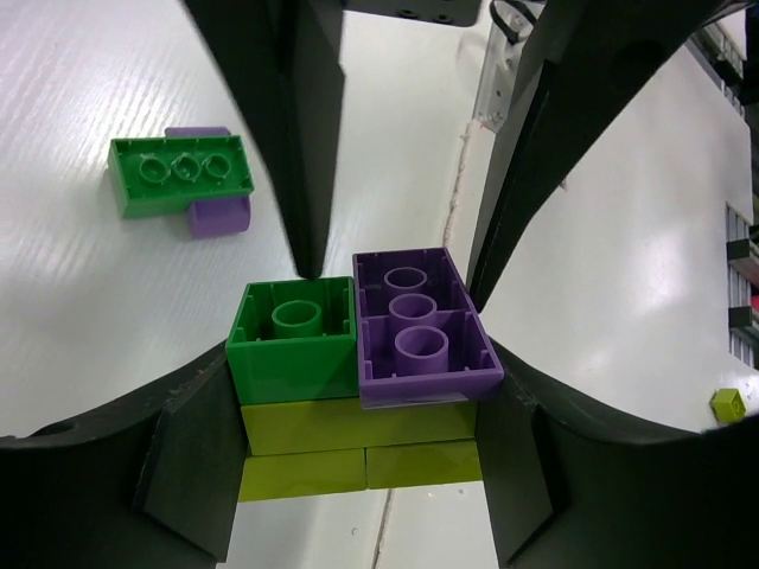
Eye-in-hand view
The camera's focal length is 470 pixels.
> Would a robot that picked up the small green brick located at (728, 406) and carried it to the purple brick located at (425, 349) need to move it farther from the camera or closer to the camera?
Closer
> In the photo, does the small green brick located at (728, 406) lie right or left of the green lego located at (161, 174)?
Right
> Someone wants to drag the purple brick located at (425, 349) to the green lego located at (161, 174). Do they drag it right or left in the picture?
Left
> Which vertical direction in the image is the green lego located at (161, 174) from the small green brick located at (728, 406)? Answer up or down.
Up
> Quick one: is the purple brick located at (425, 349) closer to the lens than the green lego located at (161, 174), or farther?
Closer
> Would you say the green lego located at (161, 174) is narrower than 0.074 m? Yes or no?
Yes
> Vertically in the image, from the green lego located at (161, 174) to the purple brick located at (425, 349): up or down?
Down
